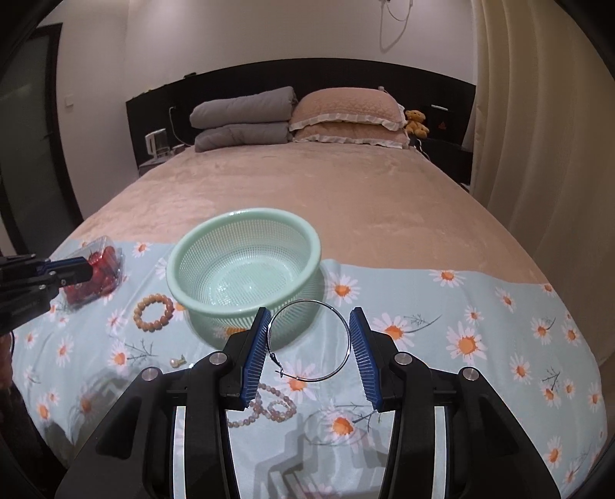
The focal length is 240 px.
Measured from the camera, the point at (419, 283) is 33.3 cm away.
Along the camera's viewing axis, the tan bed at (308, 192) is 61.6 cm out.
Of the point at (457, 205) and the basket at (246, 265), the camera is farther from the point at (457, 205).
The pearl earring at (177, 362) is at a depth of 24.3 cm.
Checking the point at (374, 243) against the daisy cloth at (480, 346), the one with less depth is the daisy cloth at (480, 346).
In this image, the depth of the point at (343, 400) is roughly 21.3 cm.
